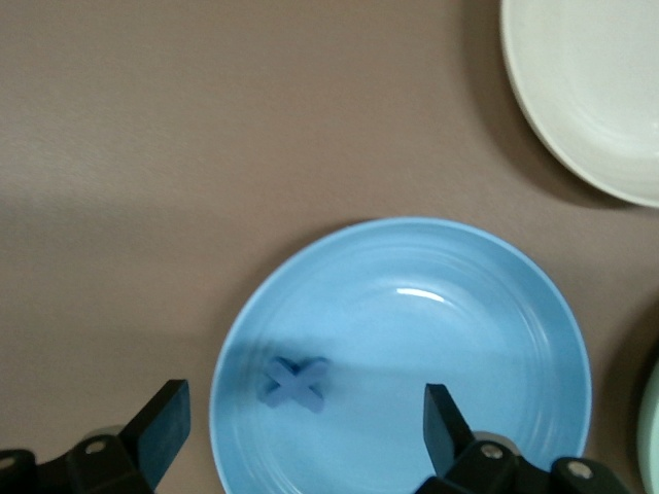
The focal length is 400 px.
What's the z-distance of pixel 196,205 from the camera? About 20.7 centimetres.
Estimate the distance from the camera to pixel 117,86. About 20.0 centimetres.
9.5 centimetres: is pixel 177,268 farther than that from the camera? Yes.
